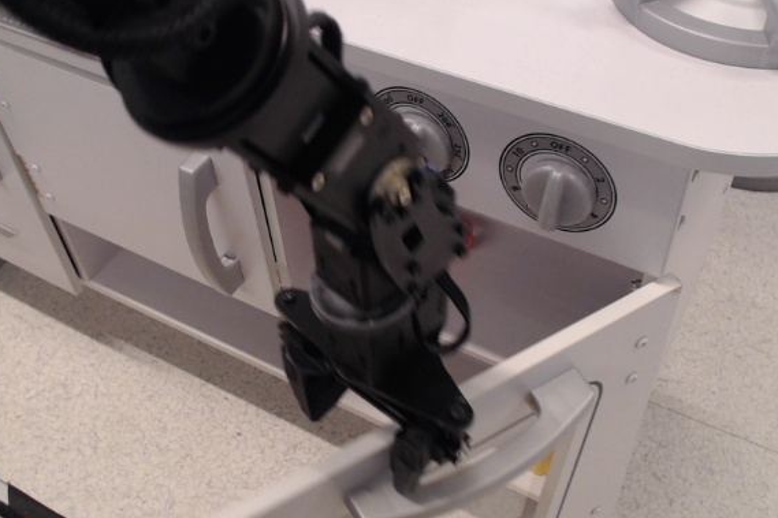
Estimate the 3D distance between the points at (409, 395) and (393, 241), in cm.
9.0
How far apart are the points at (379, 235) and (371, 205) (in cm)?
1.2
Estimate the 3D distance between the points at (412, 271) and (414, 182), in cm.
4.0
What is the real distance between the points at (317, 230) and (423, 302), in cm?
6.0
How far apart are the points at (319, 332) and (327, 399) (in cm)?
5.9
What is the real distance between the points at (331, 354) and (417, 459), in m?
0.054
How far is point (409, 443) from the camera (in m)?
0.329
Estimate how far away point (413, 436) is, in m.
0.329
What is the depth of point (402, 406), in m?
0.323
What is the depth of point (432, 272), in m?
0.291
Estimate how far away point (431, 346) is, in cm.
34.1
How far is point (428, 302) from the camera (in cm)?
32.6
